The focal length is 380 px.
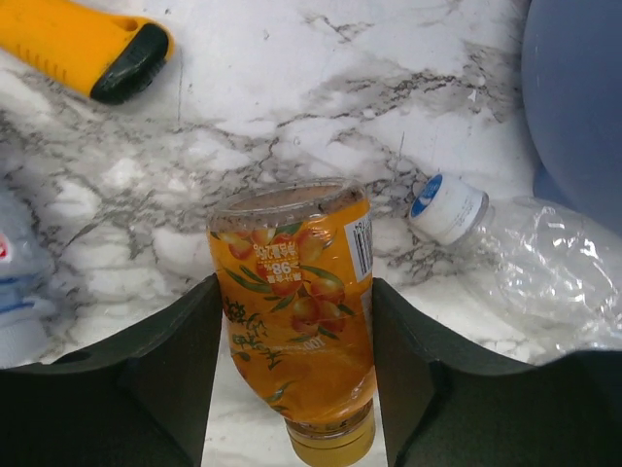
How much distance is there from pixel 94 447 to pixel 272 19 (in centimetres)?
17.9

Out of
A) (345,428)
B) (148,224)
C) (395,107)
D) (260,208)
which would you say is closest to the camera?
(260,208)

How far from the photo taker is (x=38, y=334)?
14.2 cm

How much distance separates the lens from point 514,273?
0.660 ft

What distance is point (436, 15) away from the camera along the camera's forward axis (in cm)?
19.3

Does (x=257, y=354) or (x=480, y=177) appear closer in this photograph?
(x=257, y=354)

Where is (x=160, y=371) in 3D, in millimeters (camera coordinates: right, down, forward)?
(-34, 29, 83)

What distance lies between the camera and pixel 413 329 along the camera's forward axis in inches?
3.65

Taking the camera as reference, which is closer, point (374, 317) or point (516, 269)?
point (374, 317)

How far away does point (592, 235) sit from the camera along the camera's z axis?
0.182 meters

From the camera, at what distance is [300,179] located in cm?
18.6

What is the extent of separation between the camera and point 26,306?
14.1 cm

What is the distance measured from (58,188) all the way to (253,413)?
13.9 centimetres

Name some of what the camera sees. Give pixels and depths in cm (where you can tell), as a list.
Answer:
- yellow tool handle (83, 44): 14.0 cm
- orange-labelled plastic bottle (296, 303): 12.5 cm
- clear crushed bottle (544, 273)

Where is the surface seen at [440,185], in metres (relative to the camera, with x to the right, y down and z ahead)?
(0.058, -0.024, 0.176)

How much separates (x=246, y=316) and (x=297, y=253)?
0.031m

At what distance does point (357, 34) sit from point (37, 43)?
0.442ft

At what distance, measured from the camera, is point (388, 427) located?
0.108 meters
